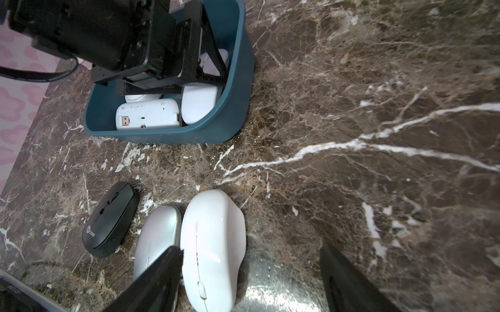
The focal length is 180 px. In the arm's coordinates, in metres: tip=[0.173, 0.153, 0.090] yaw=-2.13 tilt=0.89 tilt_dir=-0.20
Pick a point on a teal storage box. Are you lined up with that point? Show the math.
Teal storage box: pixel (221, 124)
Where the gripper would land if lowered straight down: (283, 243)
Gap right in the picture ≈ -0.046 m
Gap up in the picture ≈ 0.105 m
Picture right, in the arm's axes = (cos(yaw), sin(yaw)) = (cos(-2.13), sin(-2.13)) = (-0.531, -0.848)
Picture up, in the arm's axes = (-sin(yaw), cos(yaw)) = (0.848, -0.531)
Move = gap right × picture right + gap up × picture up = -0.046 × (-0.531, -0.848) + 0.105 × (0.848, -0.531) = (0.113, -0.017) m
Target = tip + move = (0.173, 0.153) + (0.113, -0.017) = (0.286, 0.136) m
Length of the move = √(0.113² + (-0.017)²) = 0.114 m
Lined up (within 0.02 m)? 0.114 ≥ 0.02, so no
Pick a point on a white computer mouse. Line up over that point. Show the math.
White computer mouse: pixel (212, 230)
Where the gripper would land if lowered straight down: (283, 243)
Gap right in the picture ≈ -0.059 m
Gap up in the picture ≈ 0.010 m
Picture right, in the arm's axes = (cos(yaw), sin(yaw)) = (cos(-2.13), sin(-2.13)) = (-0.531, -0.848)
Picture up, in the arm's axes = (-sin(yaw), cos(yaw)) = (0.848, -0.531)
Move = gap right × picture right + gap up × picture up = -0.059 × (-0.531, -0.848) + 0.010 × (0.848, -0.531) = (0.040, 0.045) m
Target = tip + move = (0.173, 0.153) + (0.040, 0.045) = (0.213, 0.198) m
Length of the move = √(0.040² + 0.045²) = 0.060 m
Lined up already (within 0.02 m)? 0.060 ≥ 0.02, so no
